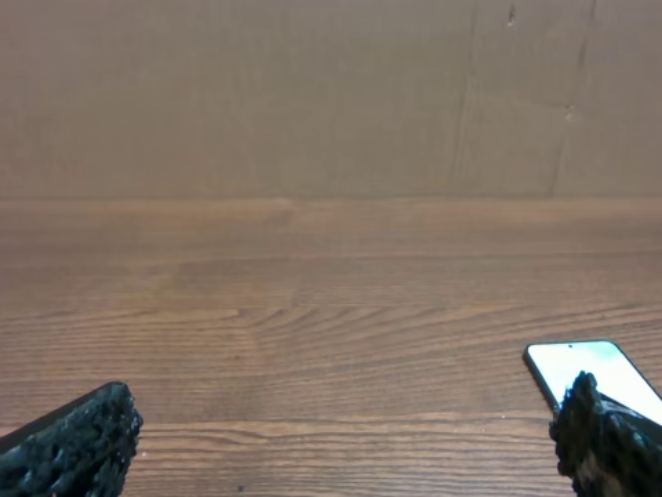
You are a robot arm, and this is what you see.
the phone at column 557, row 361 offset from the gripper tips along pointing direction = 0.19 m.
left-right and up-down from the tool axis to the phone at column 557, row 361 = Right: 0.15 m, down: 0.15 m.
